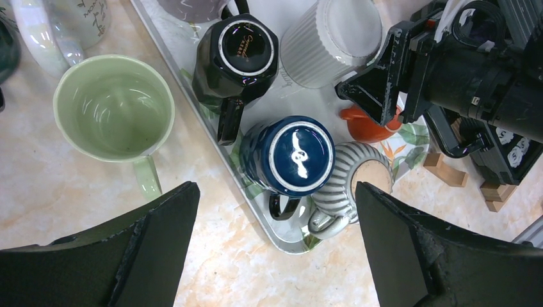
1. How far from the spot at pixel column 126, row 229 is the spot at pixel column 485, row 168 (cm)? A rough figure will do.
57 centimeters
2. How far into the scene is the spot at pixel column 32, row 146, counting from the camera (cm)? A rough figure will do.
27 centimeters
3. i need the depth for the spot at pixel column 250, row 284
Report lengths in cm. A rough figure will do.
35 centimeters
4. Is the spot at pixel column 51, row 205 farther from the camera than the spot at pixel column 126, row 229, or is it the other way around?
the spot at pixel column 51, row 205
5. How far from the camera would you say the spot at pixel column 485, row 168 is (cm)? A rough figure will do.
48 centimeters
6. Depth check: is the spot at pixel column 117, row 280 in front of the spot at pixel column 391, row 116 from the camera's point of view?
yes
